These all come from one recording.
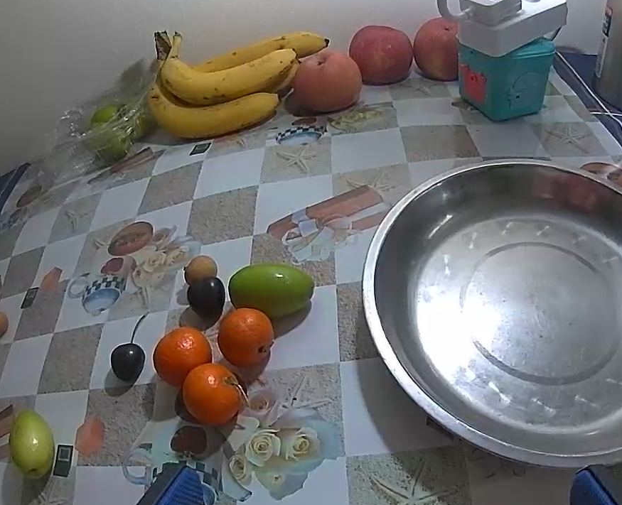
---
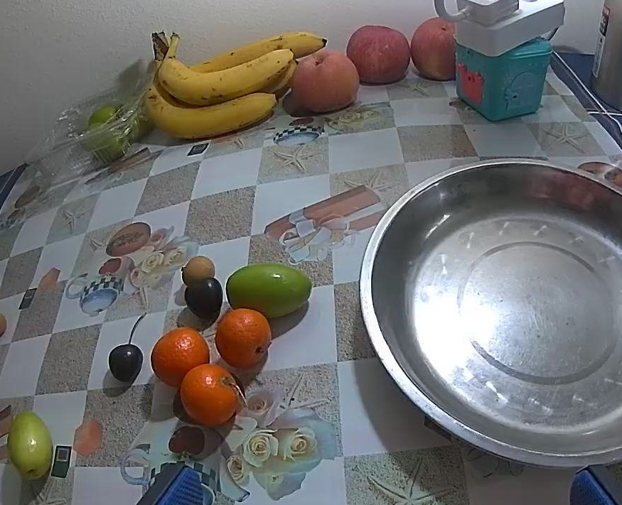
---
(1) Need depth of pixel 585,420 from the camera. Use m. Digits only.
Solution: 0.203
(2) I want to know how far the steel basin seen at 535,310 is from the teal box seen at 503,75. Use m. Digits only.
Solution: 0.238
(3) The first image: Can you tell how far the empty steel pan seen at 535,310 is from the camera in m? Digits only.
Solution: 0.261
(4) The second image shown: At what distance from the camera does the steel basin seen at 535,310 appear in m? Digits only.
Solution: 0.261
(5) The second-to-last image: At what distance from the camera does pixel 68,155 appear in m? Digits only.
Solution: 0.545
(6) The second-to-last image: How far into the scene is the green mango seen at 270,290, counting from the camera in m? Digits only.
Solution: 0.284
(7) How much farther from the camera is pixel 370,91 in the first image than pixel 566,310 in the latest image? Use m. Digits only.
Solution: 0.237
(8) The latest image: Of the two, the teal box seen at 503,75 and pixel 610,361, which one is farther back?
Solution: teal box seen at 503,75
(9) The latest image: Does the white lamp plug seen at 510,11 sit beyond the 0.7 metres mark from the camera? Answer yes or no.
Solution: no
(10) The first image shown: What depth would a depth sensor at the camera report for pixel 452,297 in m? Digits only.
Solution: 0.281
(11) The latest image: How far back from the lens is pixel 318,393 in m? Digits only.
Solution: 0.258
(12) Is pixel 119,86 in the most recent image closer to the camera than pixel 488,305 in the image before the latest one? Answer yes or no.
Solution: no
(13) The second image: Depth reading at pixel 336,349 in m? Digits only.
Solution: 0.276
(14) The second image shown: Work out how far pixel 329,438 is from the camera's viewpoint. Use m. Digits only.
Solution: 0.236
